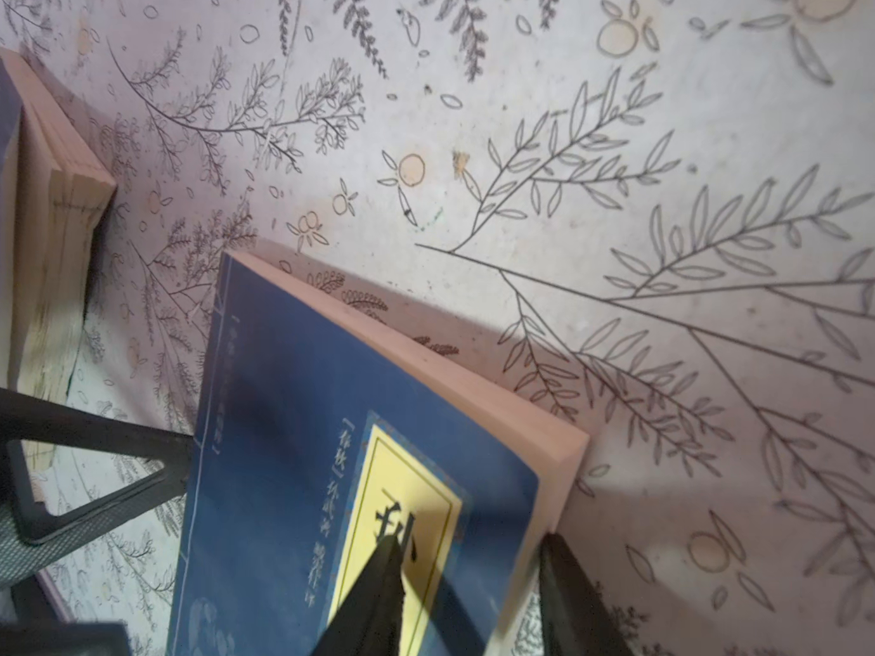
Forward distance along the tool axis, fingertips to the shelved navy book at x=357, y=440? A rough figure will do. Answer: 2 centimeters
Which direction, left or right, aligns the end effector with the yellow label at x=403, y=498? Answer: Left
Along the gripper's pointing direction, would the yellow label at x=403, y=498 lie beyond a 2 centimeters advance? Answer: No
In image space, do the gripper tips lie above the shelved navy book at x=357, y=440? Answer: No
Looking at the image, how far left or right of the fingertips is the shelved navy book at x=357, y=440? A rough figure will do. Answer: 3 centimeters left
